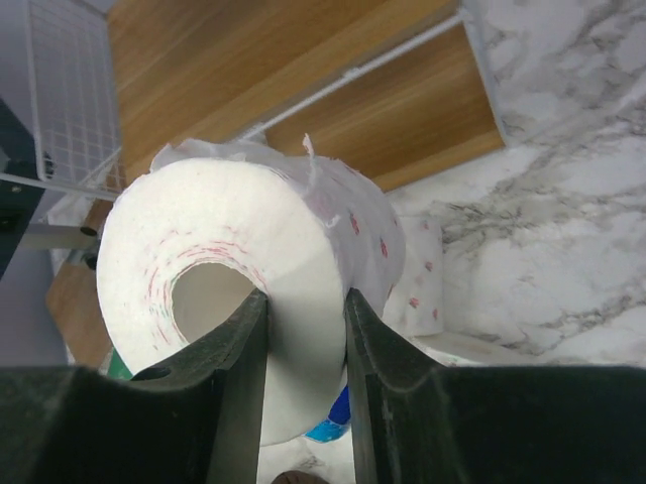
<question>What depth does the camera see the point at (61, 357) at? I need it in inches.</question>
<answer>33.2 in.</answer>
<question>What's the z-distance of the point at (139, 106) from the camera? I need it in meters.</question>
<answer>0.338 m.</answer>
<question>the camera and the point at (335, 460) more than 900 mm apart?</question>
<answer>No.</answer>
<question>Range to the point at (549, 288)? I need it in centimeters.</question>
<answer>40.0 cm.</answer>
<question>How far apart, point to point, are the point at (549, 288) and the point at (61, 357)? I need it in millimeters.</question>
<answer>934 mm.</answer>
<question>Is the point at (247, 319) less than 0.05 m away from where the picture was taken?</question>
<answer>No.</answer>
